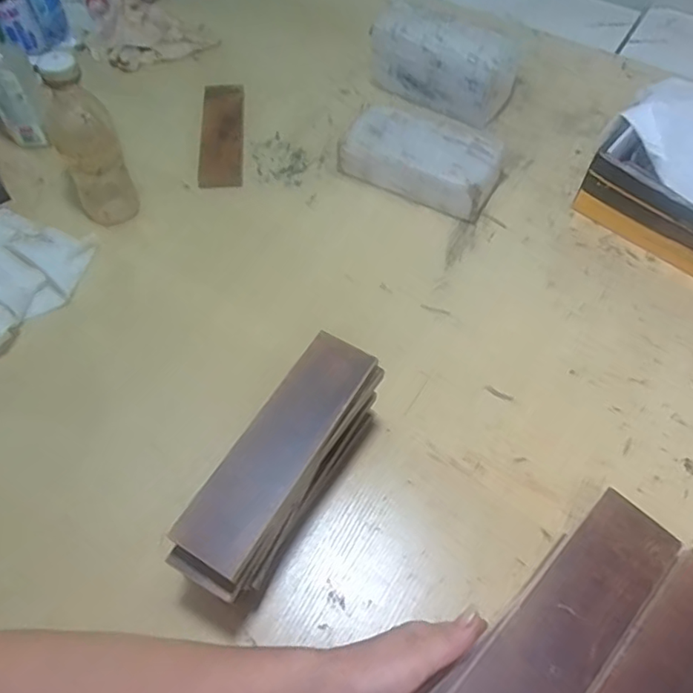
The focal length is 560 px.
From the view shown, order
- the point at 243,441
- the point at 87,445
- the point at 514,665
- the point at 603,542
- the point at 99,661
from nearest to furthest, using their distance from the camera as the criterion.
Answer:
the point at 99,661 < the point at 514,665 < the point at 603,542 < the point at 243,441 < the point at 87,445

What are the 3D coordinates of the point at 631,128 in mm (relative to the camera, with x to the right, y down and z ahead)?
(359, -274, 709)

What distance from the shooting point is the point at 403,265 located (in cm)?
72.1

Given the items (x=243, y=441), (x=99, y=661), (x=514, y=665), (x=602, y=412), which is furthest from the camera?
(x=602, y=412)

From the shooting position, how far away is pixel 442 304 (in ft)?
2.254

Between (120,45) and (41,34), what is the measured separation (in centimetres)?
11.7

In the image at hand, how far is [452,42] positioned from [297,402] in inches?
23.86

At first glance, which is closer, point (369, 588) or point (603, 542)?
point (603, 542)

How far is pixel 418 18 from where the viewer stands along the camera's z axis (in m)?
0.830

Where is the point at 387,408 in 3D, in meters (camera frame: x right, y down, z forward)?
(0.044, 0.067, 0.604)

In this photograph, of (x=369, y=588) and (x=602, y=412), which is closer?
(x=369, y=588)

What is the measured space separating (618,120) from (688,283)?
8.91 inches

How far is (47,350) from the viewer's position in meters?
0.663

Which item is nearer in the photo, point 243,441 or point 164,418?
point 243,441

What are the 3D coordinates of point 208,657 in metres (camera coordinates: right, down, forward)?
(-0.086, 0.193, 0.349)

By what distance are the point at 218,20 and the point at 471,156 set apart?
22.01 inches

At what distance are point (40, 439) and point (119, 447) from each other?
8.6cm

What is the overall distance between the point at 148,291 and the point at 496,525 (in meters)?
0.508

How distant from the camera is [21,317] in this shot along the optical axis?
25.77 inches

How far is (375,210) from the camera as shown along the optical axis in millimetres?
770

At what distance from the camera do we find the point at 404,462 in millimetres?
577

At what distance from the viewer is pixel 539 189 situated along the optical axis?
785mm

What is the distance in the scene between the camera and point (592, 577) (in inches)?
15.35
